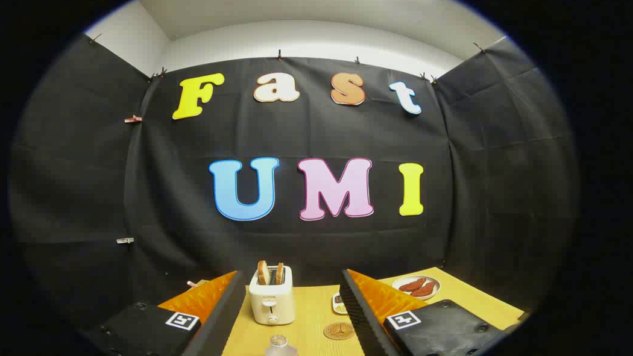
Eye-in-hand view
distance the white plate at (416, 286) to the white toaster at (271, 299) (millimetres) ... 569
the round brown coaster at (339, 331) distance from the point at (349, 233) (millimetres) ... 532
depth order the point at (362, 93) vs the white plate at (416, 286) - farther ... point at (362, 93)
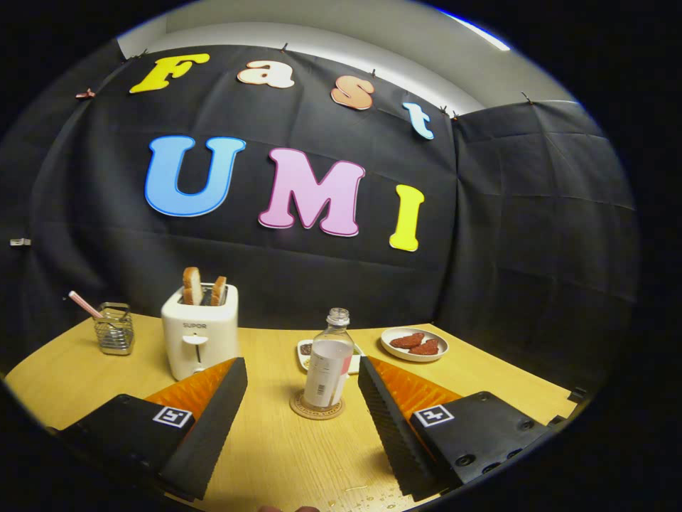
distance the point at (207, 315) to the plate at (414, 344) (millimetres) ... 559
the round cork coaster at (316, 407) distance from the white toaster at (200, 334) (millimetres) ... 221
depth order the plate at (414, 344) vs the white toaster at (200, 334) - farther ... plate
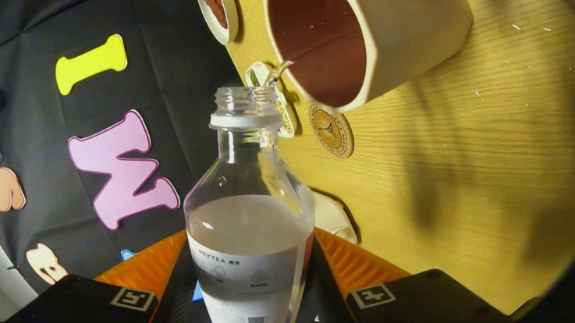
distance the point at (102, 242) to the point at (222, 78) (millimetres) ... 754
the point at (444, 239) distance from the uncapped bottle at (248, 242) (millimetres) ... 253
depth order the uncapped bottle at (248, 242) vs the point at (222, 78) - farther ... point at (222, 78)
